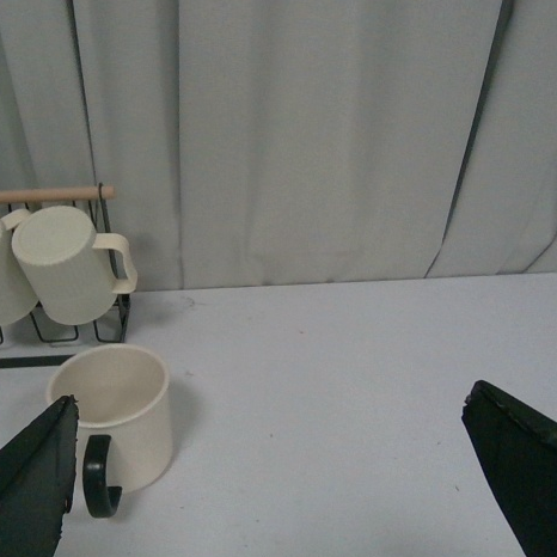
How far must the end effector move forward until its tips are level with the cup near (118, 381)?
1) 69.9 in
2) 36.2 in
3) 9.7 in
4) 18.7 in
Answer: 3
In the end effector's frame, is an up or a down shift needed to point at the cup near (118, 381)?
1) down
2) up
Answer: 1
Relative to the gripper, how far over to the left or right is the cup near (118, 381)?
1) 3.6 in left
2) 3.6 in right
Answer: 1
